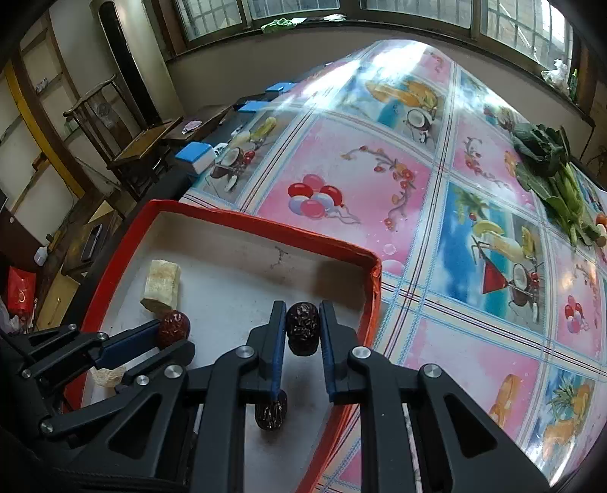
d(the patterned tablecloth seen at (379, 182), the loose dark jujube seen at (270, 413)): 19.4 cm
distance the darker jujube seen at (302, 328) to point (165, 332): 8.9 cm
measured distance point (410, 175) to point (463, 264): 9.6 cm
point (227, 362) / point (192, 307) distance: 10.1 cm
